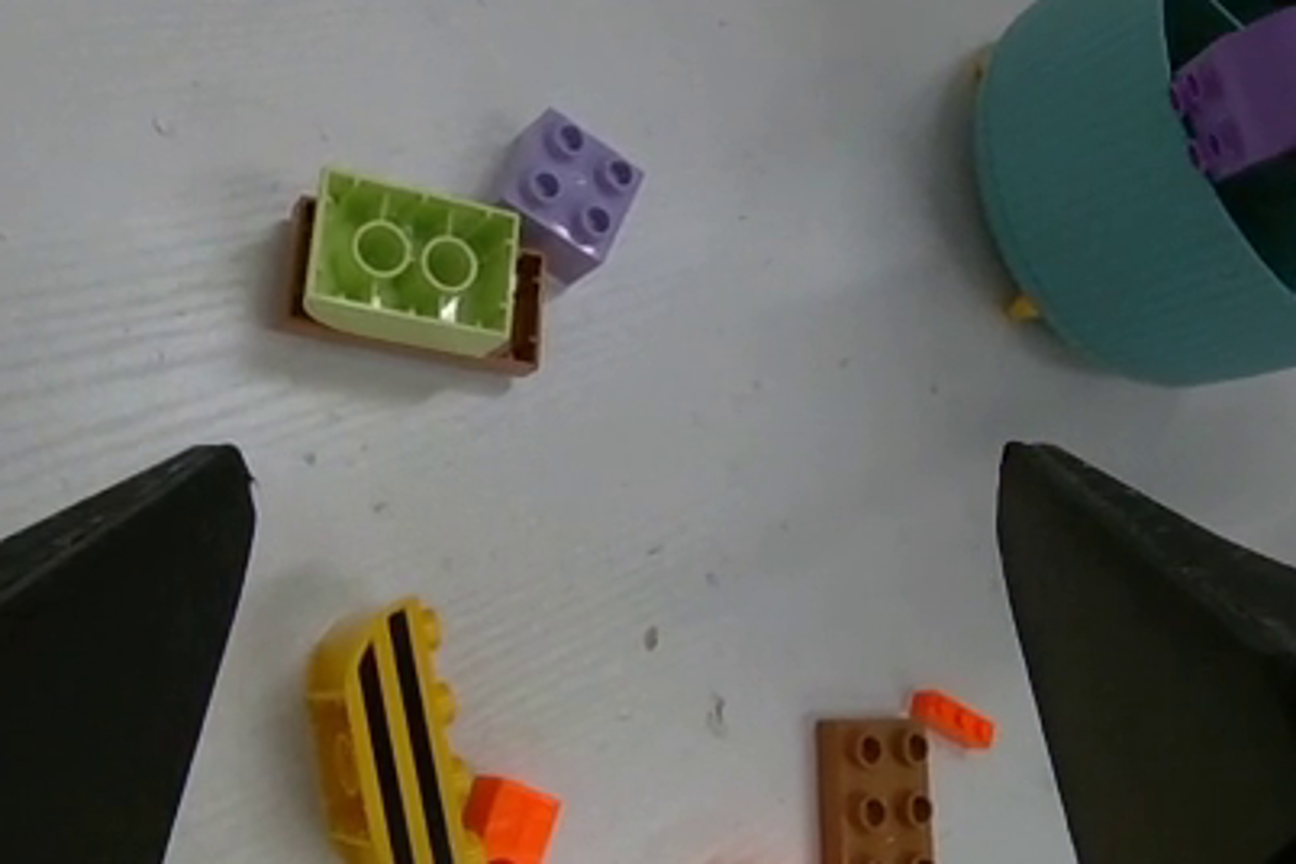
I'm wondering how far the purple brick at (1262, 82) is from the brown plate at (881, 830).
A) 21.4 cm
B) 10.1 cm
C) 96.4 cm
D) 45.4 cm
A
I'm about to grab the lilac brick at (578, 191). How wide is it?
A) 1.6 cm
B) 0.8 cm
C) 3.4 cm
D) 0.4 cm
C
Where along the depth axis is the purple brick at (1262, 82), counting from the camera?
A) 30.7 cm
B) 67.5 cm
A
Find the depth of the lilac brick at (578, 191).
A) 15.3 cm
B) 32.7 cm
B
